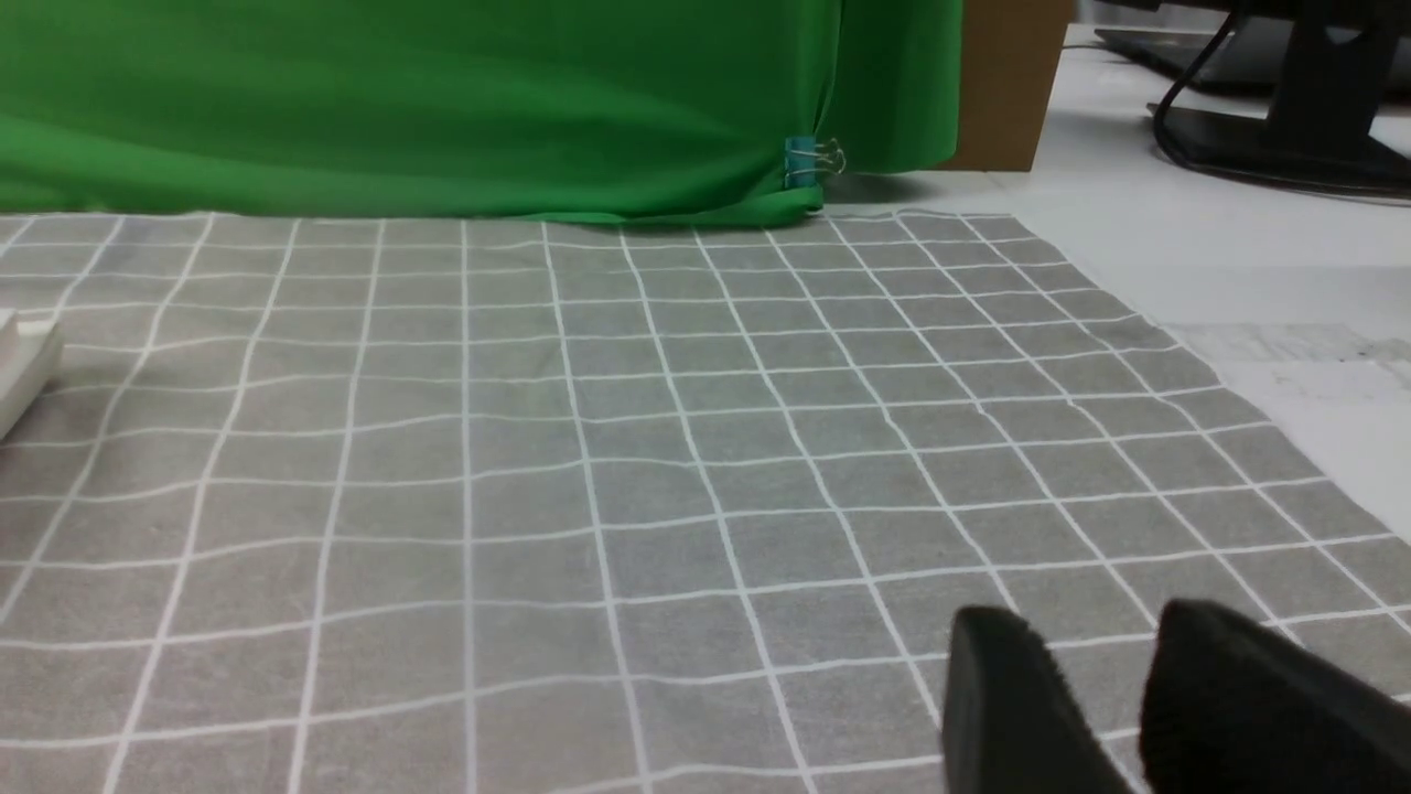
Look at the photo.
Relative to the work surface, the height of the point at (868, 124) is 4.9 centimetres.
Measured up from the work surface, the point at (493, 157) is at 2.8 centimetres.
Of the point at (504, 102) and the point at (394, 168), the point at (394, 168) is lower.
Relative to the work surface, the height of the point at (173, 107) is 4.2 centimetres.
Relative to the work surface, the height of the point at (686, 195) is 1.5 centimetres.
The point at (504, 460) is 0.0 centimetres above the work surface.
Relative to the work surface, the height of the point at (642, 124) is 5.3 centimetres.
